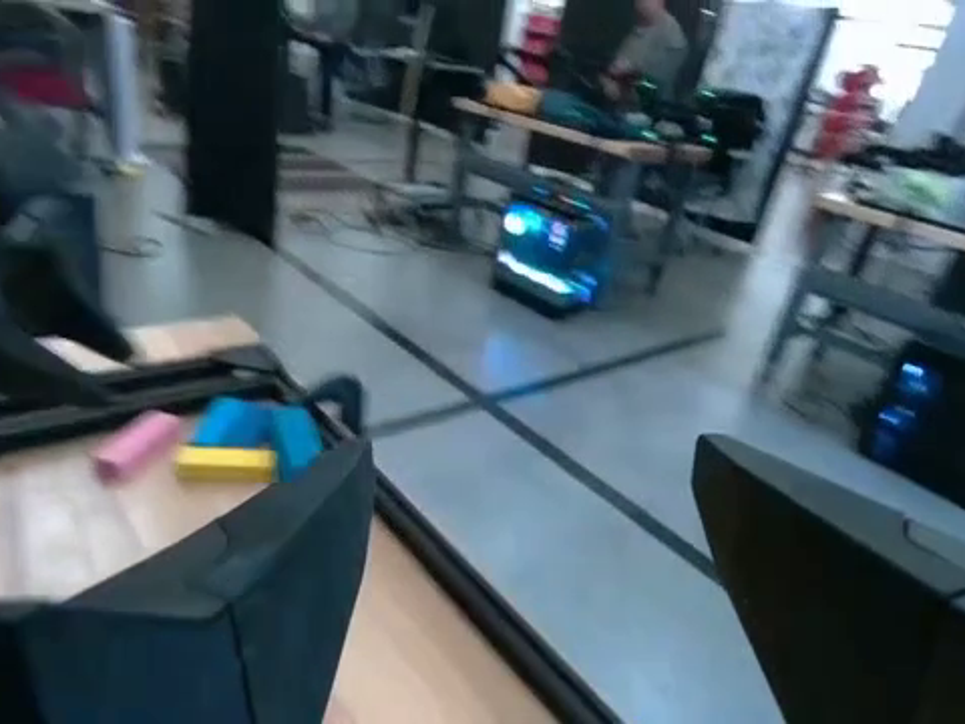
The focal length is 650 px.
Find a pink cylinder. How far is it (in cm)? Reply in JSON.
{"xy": [137, 443], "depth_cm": 52.3}
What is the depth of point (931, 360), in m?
2.239
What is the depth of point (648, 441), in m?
2.293
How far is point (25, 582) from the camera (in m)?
0.407
